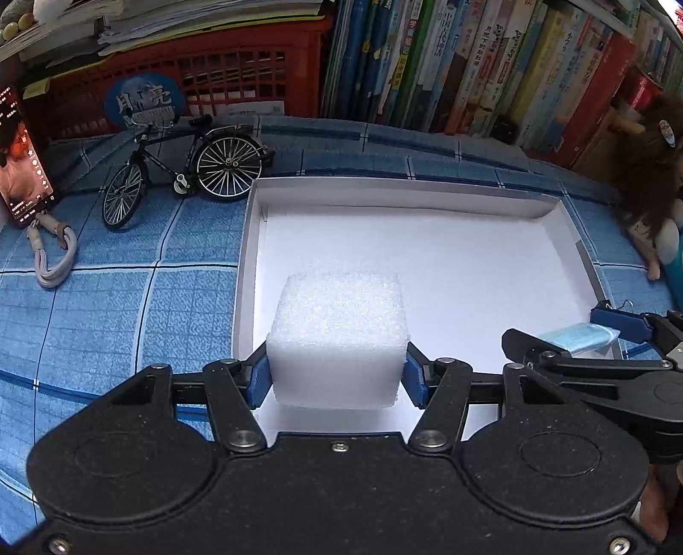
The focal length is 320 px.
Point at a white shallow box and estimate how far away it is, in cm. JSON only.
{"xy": [405, 191], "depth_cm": 25.9}
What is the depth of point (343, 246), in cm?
24.8
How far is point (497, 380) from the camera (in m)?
0.089
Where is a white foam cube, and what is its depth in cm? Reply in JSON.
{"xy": [337, 333], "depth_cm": 12.4}
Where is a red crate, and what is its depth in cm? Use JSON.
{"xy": [213, 72], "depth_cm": 24.0}
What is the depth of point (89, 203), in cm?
25.4
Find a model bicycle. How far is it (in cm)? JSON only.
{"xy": [183, 171], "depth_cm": 25.9}
